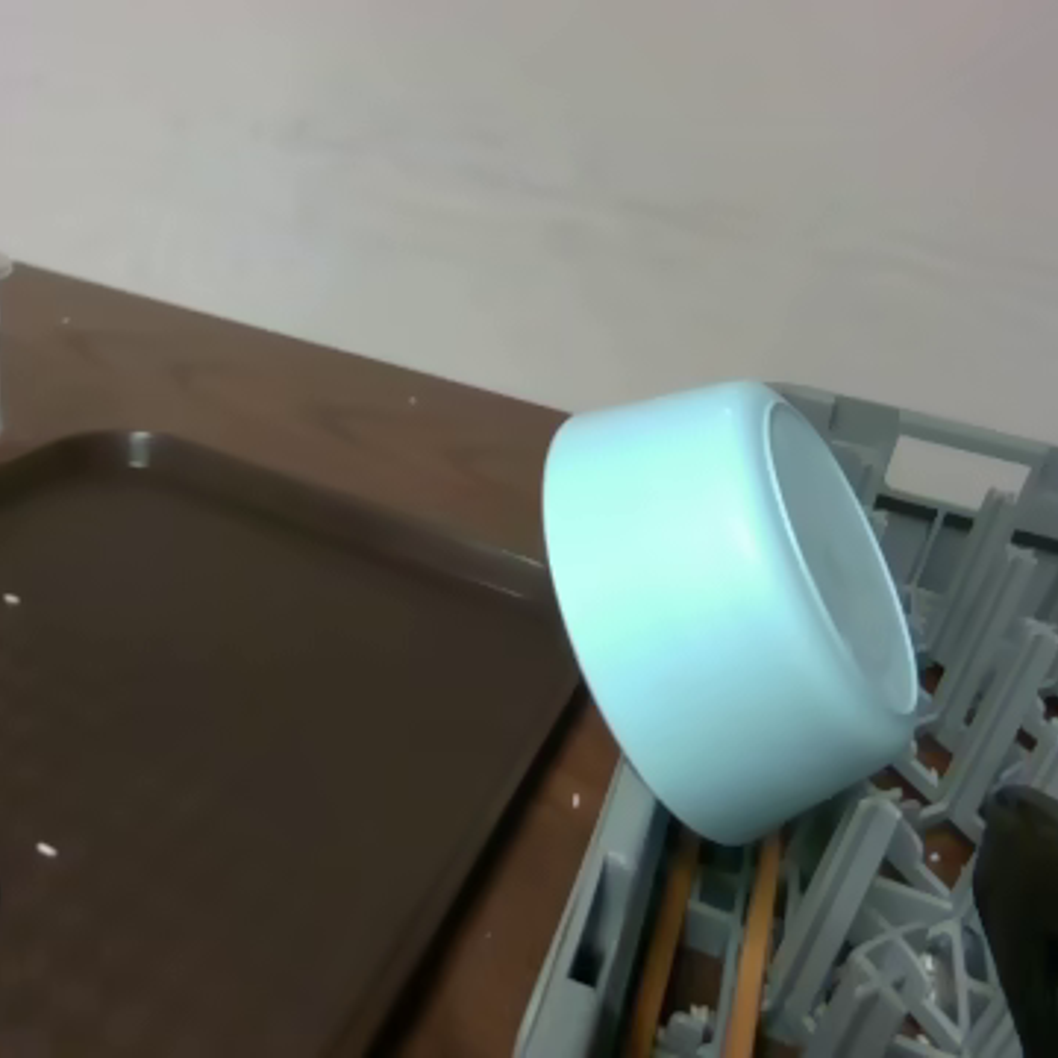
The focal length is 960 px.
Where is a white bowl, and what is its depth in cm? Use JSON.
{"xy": [715, 553], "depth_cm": 20.2}
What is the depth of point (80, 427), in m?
0.536
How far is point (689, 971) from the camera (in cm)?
27.1
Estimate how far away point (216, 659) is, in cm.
37.6
